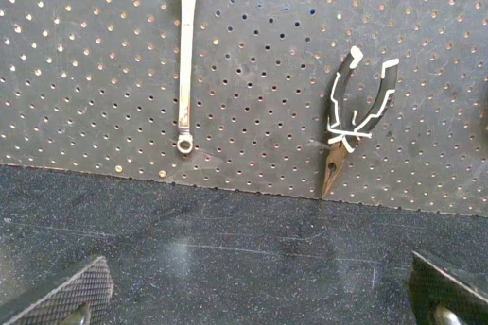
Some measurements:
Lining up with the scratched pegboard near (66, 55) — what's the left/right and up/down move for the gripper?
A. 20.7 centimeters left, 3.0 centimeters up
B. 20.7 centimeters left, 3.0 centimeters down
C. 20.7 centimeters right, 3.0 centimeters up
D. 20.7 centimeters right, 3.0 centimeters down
A. 20.7 centimeters left, 3.0 centimeters up
